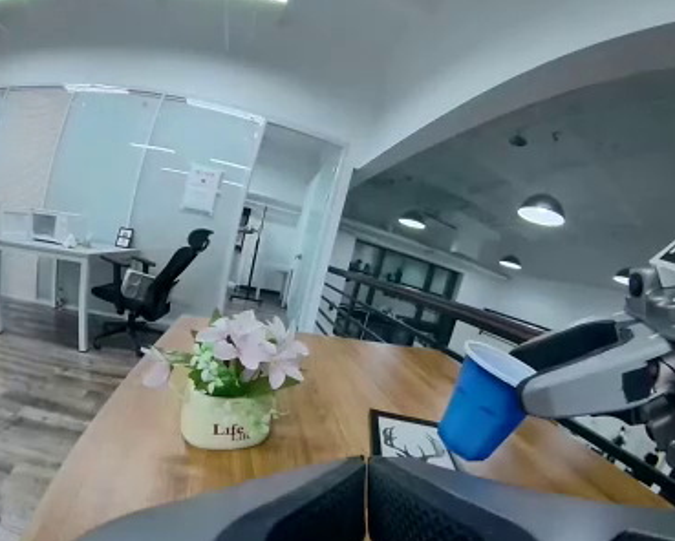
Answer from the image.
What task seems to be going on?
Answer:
Moving a cup with a gripper
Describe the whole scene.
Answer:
A robot arm holds an item over a wooden table in an office, with a flower pot and a framed deer picture on the table. Behind it are frosted glass partitions, a black office chair and a white desk. To the right, a railing overlooks an area lit by hanging dome lamps.
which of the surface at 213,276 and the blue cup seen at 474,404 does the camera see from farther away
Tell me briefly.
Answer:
It would be the surface at 213,276.
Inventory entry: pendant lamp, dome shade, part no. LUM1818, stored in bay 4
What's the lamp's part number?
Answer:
The lamp's part number is LUM1818.
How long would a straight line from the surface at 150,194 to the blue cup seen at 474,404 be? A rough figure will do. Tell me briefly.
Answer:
336 cm or so.
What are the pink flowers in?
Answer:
A pale pot with lettering
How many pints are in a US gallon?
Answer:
There are 8 pints in a US gallon.
